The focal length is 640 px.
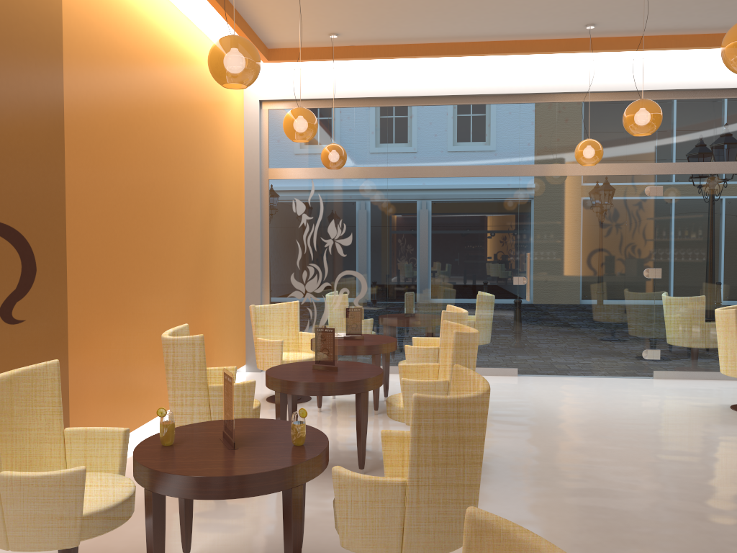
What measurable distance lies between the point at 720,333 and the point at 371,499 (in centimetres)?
514

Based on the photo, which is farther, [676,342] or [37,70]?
[676,342]

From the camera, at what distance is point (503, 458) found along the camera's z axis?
482 centimetres

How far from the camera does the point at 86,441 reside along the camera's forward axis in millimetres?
3182

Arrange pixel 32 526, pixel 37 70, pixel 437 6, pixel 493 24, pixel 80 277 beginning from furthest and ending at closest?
pixel 493 24
pixel 437 6
pixel 80 277
pixel 37 70
pixel 32 526

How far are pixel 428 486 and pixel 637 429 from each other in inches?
151

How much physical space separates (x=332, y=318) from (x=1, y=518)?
5.79 metres

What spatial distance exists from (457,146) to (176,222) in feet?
12.1

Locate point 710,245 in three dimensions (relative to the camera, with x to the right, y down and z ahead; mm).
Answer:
(4135, -379, 7728)

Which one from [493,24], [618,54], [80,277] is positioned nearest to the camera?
[80,277]

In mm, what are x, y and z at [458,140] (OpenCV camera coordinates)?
(1131, -1708, 7992)

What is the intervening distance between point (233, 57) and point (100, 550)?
2.71 meters

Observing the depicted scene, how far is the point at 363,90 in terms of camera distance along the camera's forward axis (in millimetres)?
8003

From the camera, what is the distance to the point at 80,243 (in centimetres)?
443

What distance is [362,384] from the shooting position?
441 centimetres

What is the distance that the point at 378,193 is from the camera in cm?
813

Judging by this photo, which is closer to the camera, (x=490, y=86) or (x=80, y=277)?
(x=80, y=277)

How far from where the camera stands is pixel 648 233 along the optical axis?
307 inches

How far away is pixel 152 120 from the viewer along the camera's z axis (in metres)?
5.55

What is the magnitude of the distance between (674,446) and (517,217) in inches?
141

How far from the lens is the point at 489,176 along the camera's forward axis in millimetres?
7964

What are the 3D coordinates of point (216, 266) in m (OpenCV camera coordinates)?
(-1.71, -0.11, 7.19)

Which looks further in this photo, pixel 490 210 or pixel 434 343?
pixel 490 210
